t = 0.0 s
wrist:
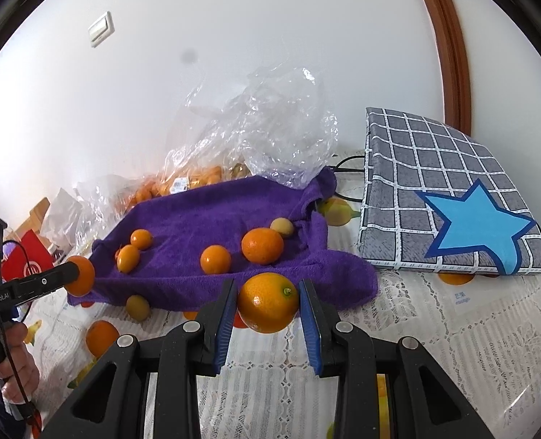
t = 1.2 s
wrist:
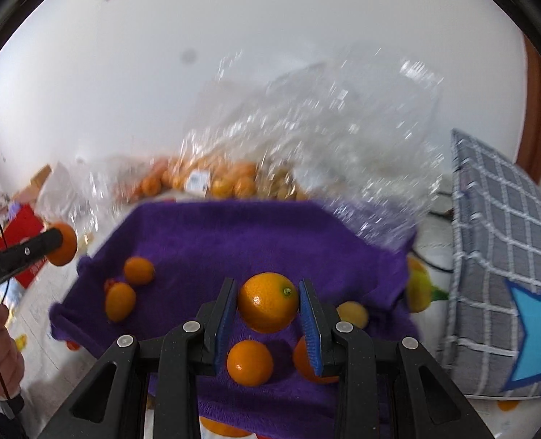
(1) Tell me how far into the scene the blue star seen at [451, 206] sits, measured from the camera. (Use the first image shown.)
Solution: That's 192 mm.
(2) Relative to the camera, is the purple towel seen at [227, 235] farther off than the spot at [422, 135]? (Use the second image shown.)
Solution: Yes
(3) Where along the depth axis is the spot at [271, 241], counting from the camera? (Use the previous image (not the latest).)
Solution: Depth: 207 mm.
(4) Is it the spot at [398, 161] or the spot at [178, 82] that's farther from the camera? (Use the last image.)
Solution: The spot at [178, 82] is the more distant one.
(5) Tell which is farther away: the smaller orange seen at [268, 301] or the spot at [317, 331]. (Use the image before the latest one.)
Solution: The farther one is the smaller orange seen at [268, 301].
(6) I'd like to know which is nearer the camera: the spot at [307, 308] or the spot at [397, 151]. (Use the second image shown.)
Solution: The spot at [307, 308] sits closer.
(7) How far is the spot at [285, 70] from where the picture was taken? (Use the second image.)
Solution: The depth is 296 mm.
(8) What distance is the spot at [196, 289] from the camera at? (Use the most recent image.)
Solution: 202 mm, roughly.
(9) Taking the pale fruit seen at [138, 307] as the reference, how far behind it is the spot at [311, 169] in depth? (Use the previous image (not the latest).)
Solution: Depth difference is 96 mm.
